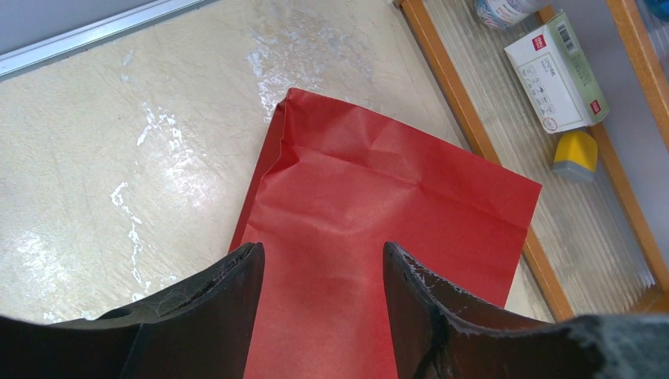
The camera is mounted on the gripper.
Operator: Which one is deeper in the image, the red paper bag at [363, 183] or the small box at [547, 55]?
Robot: The small box.
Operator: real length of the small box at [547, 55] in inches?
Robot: About 4.3 inches.
